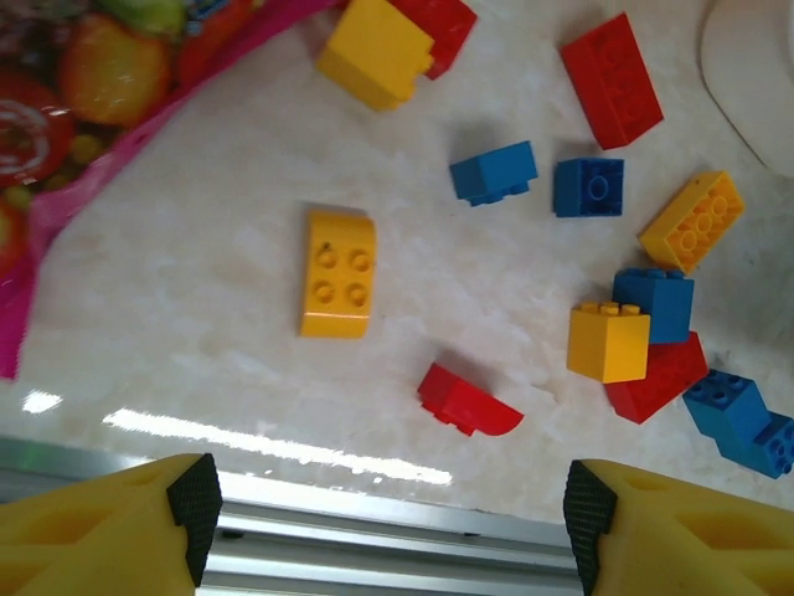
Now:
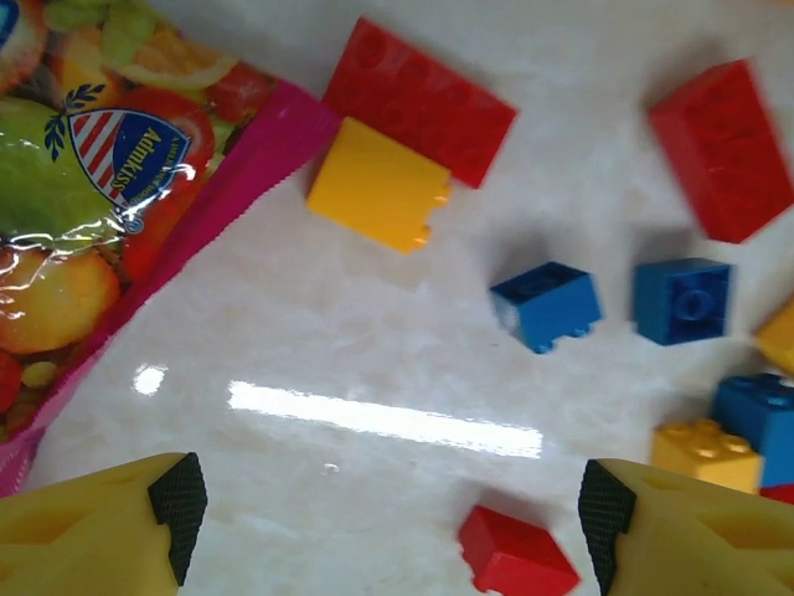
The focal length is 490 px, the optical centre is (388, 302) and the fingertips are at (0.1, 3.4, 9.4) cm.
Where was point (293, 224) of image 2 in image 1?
[301, 84]
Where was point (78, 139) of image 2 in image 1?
out of view
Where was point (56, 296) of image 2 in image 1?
[119, 67]
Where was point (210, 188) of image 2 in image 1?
[255, 17]
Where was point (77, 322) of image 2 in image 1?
[129, 102]
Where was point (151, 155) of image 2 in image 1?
out of view
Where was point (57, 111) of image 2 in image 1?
out of view
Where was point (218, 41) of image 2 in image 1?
out of view
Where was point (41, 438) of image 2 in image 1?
[53, 240]
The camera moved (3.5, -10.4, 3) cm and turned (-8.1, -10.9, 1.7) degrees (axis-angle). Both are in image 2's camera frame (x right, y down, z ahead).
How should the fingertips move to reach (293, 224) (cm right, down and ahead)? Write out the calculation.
In image 1: (301, 84)
Lens distortion: small
With the camera's turn undone = (301, 84) rotated by (8.1, 10.9, -1.7) degrees = (384, 1)
Disparity in y = 1 - 224 = -223 px
Pixels from centre = 1 - 302 = -301 px
Depth = (focal length · move down - pixels from centre · move ahead) / disparity = (490 · (-10.4) - (-301) · 3) / (-223) = (-5096 - (-903)) / (-223) = -4193 / (-223) = 18.8 cm
Right of the camera = (x - centre x) · depth / focal length = (293 - 388) · 18.8 / 490 = -3.6 cm
Down from the camera = (y - centre y) · depth / focal length = (224 - 302) · 18.8 / 490 = -3.0 cm
Offset = (right, down, depth) - fingertips = (-3.6, -3.0, 18.8) - (0.1, 3.4, 9.4) = (-3.7, -6.4, 9.4) cm
Would the fingertips close on that exact spot? no
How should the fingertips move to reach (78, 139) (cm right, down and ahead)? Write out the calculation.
In image 1: out of view, so can't triangulate
Depth by eye ≈ 13.4 cm
Right of the camera = (x - centre x) · depth / focal length = (78 - 388) · 13.4 / 490 = -8.5 cm
Down from the camera = (y - centre y) · depth / focal length = (139 - 302) · 13.4 / 490 = -4.5 cm
Offset = (right, down, depth) - fingertips = (-8.5, -4.5, 13.4) - (0.1, 3.4, 9.4) = (-8.6, -7.9, 4.0) cm
Would the fingertips close on that exact spot? no
